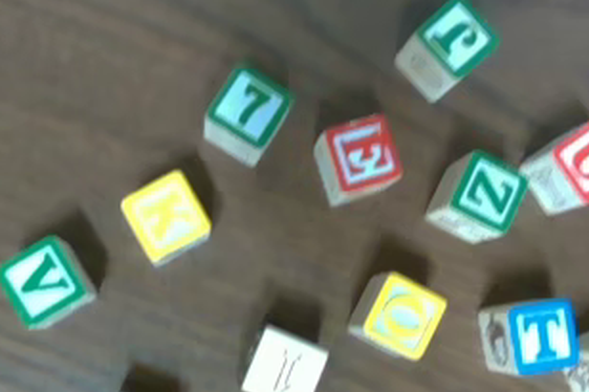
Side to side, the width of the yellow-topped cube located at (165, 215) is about 3.0 centimeters.
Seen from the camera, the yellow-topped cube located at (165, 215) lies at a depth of 27.0 centimeters.
